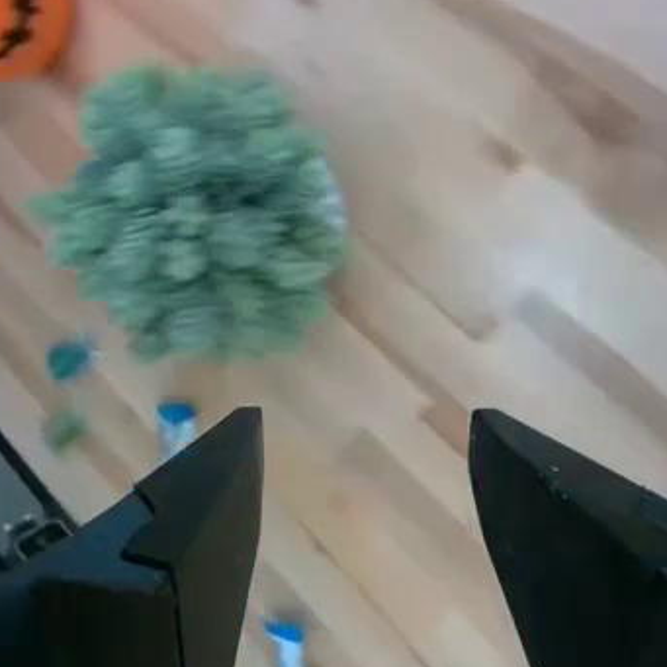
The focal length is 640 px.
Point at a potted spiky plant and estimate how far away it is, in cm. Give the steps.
Location: (200, 206)
Endpoints: (187, 70), (194, 357)
Apparent span = √((194 - 187)² + (357 - 70)²) = 287 px
Physical span ≈ 12.8 cm
Distance = focal length × physical span / apparent span = 640 × 12.8 / 287 = 28.5 cm
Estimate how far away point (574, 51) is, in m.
0.290
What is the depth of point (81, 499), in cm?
53.4
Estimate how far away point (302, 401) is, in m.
0.404
